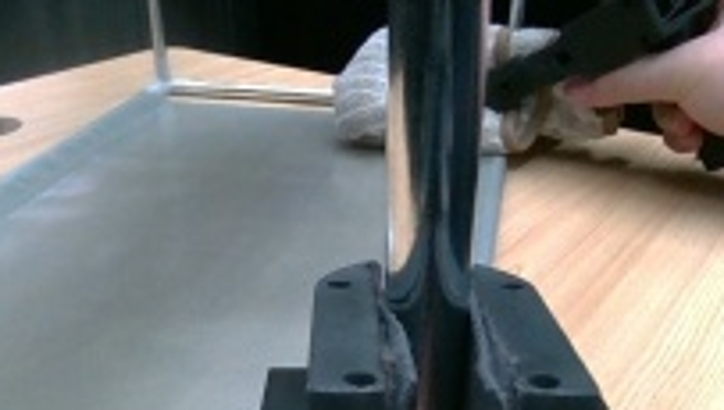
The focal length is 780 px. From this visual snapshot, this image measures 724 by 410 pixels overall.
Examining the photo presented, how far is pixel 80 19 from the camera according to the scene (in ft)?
7.211

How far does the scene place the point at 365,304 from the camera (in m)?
0.097

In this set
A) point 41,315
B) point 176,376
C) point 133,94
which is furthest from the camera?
point 133,94

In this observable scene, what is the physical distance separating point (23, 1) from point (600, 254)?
6.734 feet

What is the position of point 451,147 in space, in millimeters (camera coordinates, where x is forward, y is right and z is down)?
(87, 10, -6)

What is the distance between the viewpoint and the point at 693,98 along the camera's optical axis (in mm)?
395

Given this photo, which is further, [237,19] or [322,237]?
[237,19]

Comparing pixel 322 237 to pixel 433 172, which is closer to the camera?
pixel 433 172

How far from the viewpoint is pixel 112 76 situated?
0.652 metres

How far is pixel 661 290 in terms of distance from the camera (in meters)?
0.337

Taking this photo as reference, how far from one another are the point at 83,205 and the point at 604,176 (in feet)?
0.970

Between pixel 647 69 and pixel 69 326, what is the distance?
30.4cm

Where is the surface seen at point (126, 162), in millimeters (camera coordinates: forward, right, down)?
(471, -143, -25)

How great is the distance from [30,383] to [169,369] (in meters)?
0.048

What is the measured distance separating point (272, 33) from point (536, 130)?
1.229m

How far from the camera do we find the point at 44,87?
0.626 m

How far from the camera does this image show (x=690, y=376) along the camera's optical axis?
28.0 cm

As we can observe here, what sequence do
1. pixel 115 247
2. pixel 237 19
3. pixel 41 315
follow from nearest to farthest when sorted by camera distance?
pixel 41 315 < pixel 115 247 < pixel 237 19

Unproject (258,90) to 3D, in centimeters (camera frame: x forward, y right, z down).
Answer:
(60.7, -8.0, -8.6)

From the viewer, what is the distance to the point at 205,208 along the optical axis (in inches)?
16.10

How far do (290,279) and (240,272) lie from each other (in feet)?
0.078

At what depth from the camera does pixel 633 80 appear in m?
0.411

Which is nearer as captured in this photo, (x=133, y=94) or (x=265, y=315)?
(x=265, y=315)
